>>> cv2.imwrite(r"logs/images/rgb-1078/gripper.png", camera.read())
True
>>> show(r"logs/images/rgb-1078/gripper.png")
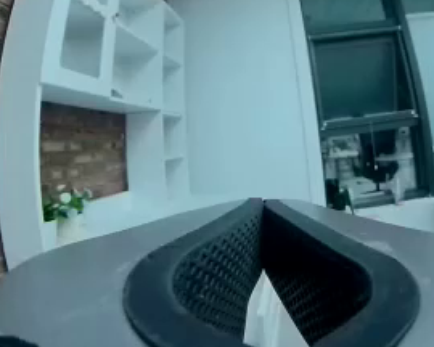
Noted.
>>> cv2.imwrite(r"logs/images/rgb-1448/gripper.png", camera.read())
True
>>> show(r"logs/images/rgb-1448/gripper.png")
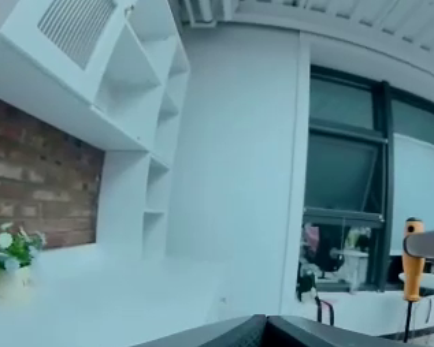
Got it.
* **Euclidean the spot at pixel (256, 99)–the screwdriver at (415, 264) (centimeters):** 154
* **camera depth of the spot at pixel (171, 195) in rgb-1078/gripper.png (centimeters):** 157
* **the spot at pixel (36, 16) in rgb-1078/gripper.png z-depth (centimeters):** 57
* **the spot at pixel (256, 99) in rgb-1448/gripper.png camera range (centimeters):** 153
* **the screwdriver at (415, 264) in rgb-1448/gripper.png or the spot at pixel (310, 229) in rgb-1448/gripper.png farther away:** spot at pixel (310, 229) in rgb-1448/gripper.png
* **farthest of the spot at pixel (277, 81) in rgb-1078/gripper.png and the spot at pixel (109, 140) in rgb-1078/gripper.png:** spot at pixel (277, 81) in rgb-1078/gripper.png
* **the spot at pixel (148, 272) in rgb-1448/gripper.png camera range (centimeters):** 76
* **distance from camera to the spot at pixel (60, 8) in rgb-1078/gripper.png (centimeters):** 57
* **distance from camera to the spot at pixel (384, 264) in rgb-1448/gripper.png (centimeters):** 135
